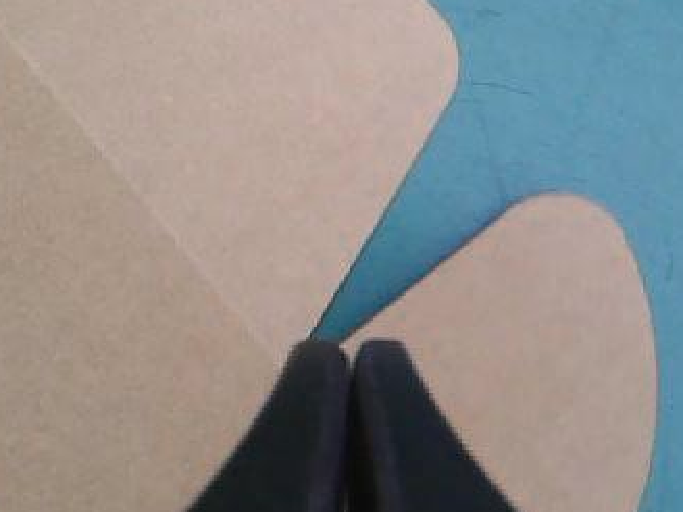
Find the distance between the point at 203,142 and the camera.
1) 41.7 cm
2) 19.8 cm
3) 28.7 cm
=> 3
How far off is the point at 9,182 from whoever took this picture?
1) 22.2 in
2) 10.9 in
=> 2
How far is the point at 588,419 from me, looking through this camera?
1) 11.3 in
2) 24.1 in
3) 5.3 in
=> 1
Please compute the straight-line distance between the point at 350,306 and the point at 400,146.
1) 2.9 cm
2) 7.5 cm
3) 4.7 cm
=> 3
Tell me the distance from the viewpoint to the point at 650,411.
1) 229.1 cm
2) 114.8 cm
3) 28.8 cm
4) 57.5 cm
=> 3
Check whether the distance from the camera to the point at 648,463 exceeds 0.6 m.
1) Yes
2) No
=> 2
